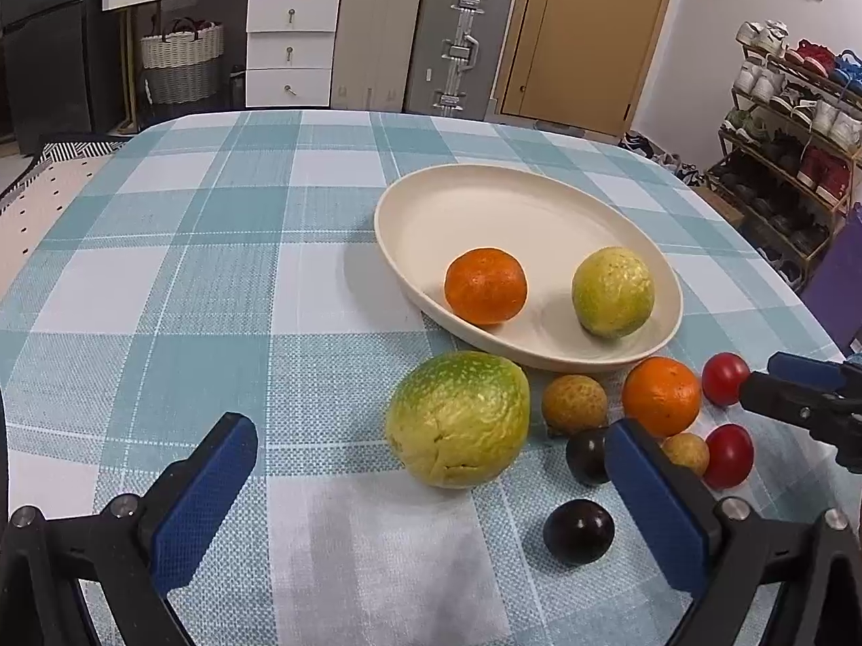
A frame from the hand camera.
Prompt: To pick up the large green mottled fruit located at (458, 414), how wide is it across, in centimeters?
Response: 4.8 cm.

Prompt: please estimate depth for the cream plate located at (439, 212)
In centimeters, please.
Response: 28.8 cm.

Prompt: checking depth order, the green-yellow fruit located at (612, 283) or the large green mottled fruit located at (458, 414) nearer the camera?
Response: The large green mottled fruit.

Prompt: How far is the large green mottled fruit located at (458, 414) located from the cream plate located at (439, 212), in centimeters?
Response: 18.8 cm.

